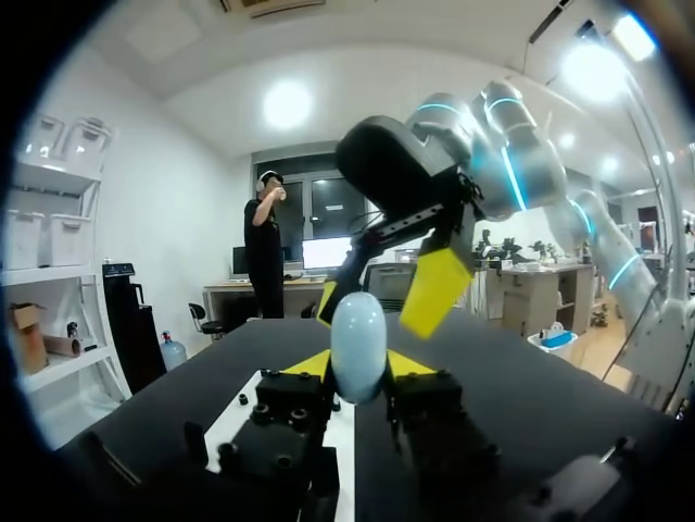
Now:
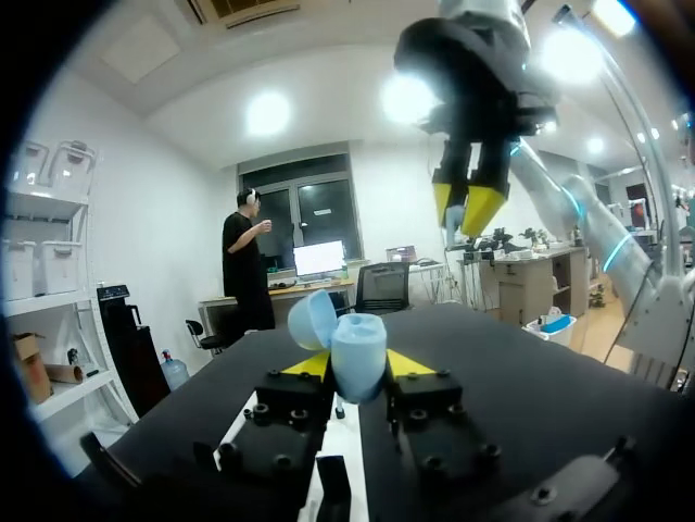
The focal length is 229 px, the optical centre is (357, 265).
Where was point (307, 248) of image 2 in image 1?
[316, 242]
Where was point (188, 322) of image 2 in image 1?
[191, 305]
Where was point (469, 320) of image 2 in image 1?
[472, 326]
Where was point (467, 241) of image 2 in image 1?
[476, 249]
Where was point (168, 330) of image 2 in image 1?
[170, 311]
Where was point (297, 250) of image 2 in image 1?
[305, 243]
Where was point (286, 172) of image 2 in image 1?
[301, 165]
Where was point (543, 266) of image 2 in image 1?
[549, 281]
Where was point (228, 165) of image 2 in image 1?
[243, 154]
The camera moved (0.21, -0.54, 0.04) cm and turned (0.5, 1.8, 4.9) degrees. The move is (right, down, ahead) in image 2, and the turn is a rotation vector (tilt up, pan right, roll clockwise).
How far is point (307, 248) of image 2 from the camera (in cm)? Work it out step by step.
Match in image 1: (316, 242)
Lens distortion: small
Without the rotation = (316, 242) rotated by (-0.5, -1.8, -4.9) degrees = (307, 248)
Shift in x = 307 − 307 = 0 px, too small to triangulate
Estimated depth ≈ 244.6 cm
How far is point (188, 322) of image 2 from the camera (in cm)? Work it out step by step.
Match in image 1: (191, 305)
Lens distortion: too large to triangulate
Estimated depth ≈ 141.8 cm
